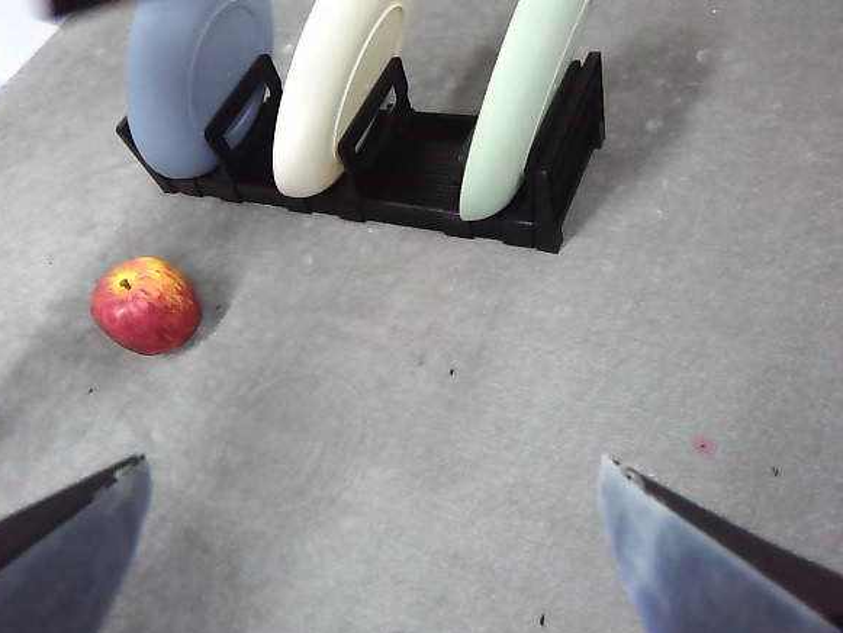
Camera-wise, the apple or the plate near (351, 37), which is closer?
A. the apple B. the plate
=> B. the plate
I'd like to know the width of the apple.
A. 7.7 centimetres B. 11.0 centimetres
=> A. 7.7 centimetres
